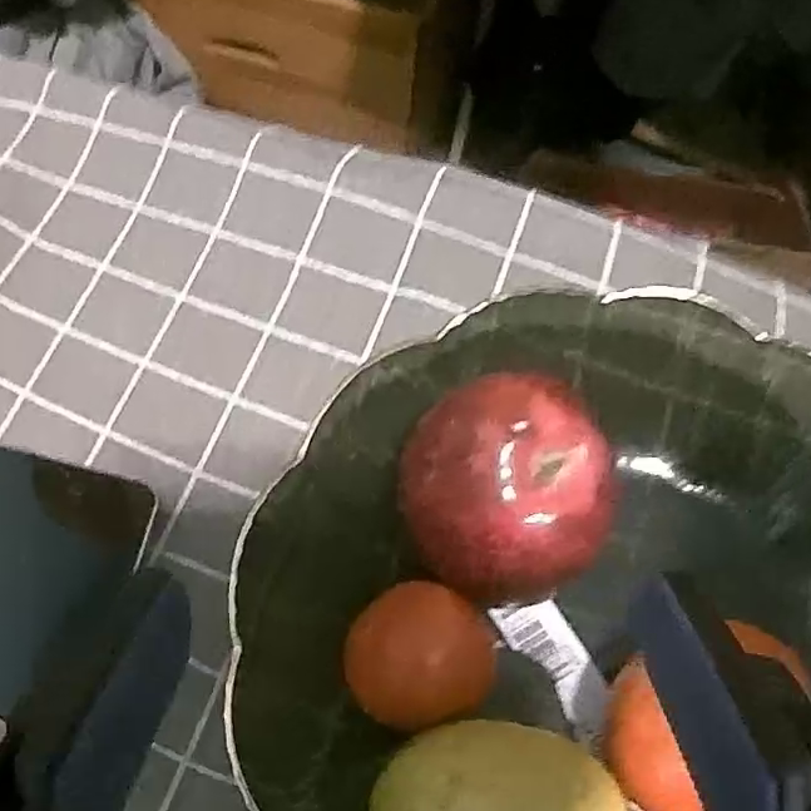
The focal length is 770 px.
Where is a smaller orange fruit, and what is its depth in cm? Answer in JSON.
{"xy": [419, 658], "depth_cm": 20.9}
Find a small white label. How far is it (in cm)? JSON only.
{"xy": [538, 629], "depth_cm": 25.4}
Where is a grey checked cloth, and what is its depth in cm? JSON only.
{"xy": [64, 268], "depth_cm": 30.7}
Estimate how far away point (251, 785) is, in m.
0.18
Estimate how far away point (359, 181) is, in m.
0.32
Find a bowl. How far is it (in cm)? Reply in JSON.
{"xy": [761, 483], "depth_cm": 27.0}
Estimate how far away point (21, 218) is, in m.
0.31
